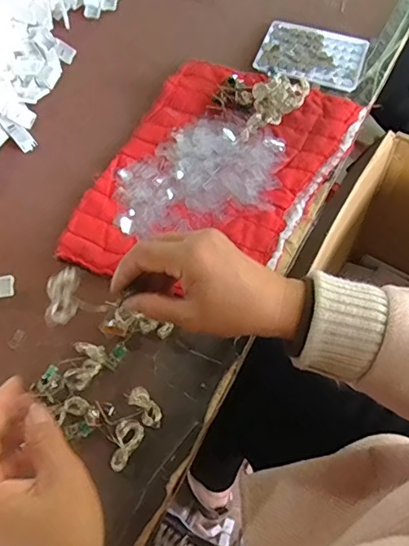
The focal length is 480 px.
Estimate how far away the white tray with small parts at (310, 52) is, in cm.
60.6
